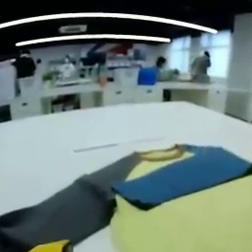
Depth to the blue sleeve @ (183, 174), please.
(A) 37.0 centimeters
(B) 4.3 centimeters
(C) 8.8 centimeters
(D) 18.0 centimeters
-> (A) 37.0 centimeters
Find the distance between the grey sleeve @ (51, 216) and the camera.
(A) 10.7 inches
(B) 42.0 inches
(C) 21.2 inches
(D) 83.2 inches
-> (A) 10.7 inches
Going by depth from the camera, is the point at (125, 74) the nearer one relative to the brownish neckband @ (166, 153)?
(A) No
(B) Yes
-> (A) No
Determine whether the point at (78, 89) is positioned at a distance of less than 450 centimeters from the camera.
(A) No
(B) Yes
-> (B) Yes
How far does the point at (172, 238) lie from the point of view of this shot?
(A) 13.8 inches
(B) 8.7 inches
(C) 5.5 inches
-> (B) 8.7 inches
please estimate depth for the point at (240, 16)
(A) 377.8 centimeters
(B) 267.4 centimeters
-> (A) 377.8 centimeters
